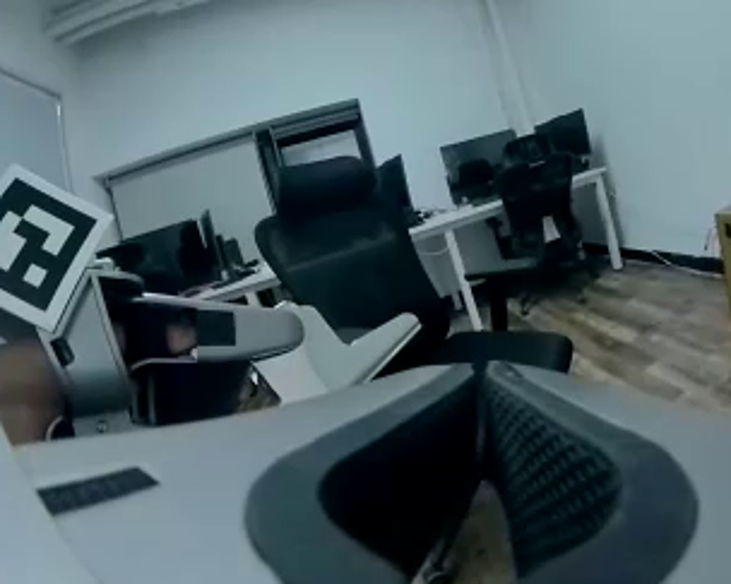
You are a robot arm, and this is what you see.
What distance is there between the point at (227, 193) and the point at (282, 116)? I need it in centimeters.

70 cm.

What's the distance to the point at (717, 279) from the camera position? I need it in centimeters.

141 cm.

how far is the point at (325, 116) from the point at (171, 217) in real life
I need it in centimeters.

139 cm.

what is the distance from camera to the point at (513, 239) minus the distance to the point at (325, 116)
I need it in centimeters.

-59 cm.

